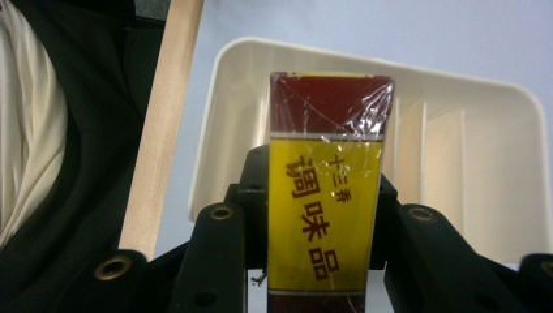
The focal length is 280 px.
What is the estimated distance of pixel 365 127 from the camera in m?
0.068

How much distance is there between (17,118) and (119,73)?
0.343ft

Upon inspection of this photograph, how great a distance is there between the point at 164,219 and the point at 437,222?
0.228 meters

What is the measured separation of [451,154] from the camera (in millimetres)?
232

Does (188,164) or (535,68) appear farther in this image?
(535,68)

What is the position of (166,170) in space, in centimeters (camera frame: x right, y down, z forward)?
(-10.5, 1.3, 27.0)

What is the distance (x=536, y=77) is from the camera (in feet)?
1.054

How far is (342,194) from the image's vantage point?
0.232 ft

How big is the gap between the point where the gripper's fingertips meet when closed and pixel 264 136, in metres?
0.161

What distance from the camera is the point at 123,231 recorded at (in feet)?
0.843

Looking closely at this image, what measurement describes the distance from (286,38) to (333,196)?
26.5 cm

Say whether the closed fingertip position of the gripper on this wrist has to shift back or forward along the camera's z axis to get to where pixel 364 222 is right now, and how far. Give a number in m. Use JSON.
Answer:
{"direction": "back", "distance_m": 0.040}

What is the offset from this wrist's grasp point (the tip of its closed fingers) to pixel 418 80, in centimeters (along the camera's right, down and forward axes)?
(9.5, -6.2, 9.3)

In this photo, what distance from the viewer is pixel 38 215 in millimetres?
255

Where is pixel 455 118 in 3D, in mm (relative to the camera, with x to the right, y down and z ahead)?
(149, -32, 233)

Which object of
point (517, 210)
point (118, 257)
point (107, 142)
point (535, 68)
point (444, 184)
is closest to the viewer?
point (118, 257)

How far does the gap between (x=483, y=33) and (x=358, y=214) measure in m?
0.372

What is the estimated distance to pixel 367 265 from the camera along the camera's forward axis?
2.93 inches

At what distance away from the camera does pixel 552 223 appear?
0.603 ft

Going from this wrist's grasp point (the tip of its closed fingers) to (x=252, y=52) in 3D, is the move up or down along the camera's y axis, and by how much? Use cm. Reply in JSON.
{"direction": "up", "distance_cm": 7.8}

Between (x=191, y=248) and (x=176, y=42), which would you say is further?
(x=176, y=42)

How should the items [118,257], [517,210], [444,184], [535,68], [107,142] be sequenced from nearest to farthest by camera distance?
[118,257]
[517,210]
[444,184]
[107,142]
[535,68]

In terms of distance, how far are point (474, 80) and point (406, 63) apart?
0.390ft

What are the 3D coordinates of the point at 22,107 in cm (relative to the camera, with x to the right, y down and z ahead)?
(-23.0, -4.4, 25.6)

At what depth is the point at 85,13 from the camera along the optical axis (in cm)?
31.9

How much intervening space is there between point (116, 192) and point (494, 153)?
33.9 centimetres

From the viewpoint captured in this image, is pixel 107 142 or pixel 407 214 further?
pixel 107 142
